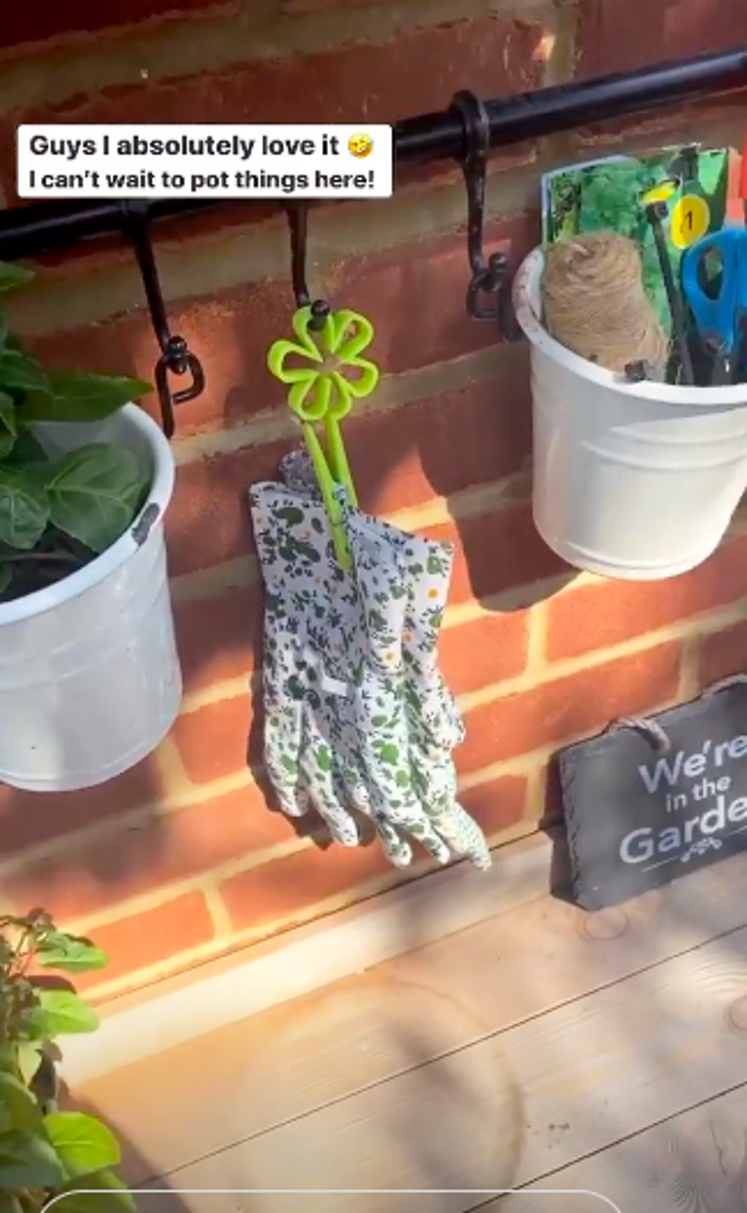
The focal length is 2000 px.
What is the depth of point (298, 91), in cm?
113.1
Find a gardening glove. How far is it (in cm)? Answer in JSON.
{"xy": [406, 692], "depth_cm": 139.5}
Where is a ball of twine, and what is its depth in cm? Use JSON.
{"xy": [602, 303], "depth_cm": 115.1}
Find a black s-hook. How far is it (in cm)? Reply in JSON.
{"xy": [476, 217], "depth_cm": 117.3}
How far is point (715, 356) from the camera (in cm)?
119.5
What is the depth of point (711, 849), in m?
1.770
